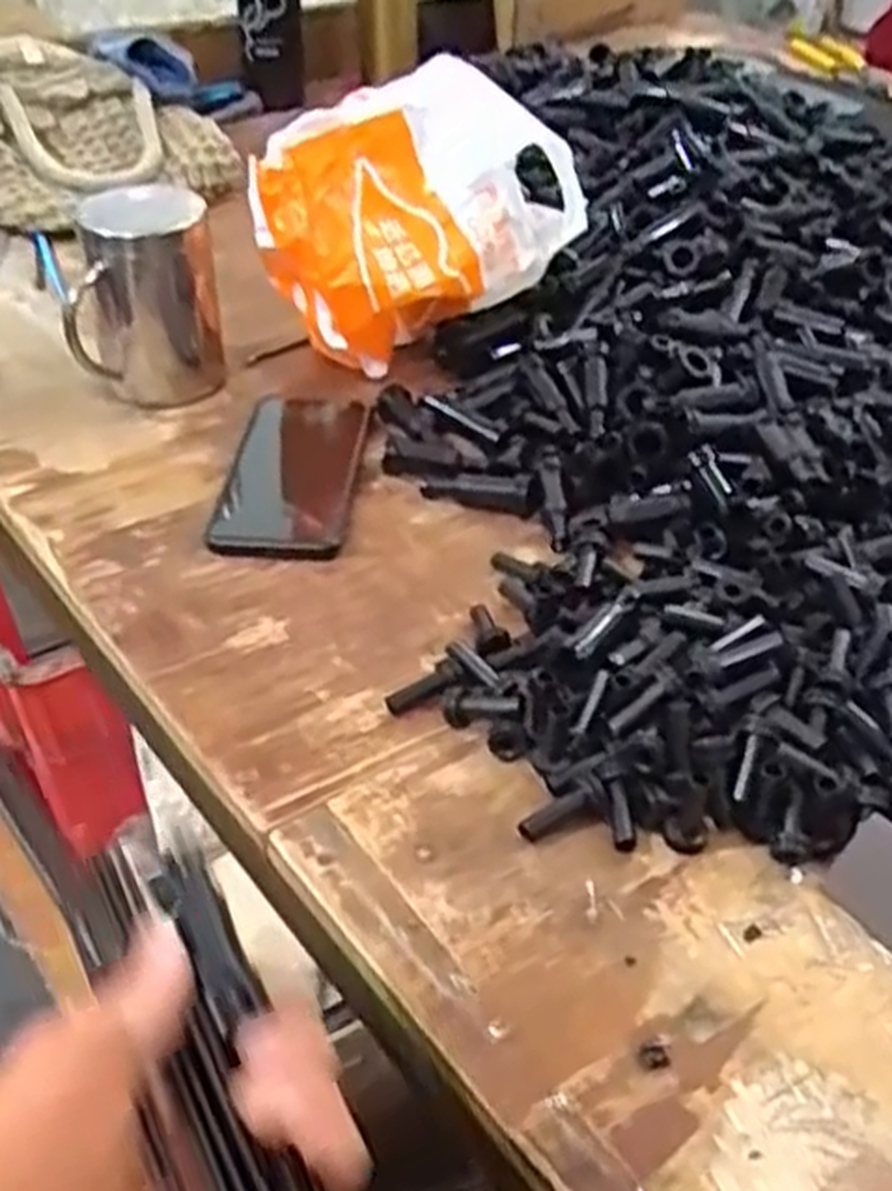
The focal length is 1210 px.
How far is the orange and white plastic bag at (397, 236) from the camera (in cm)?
79.2
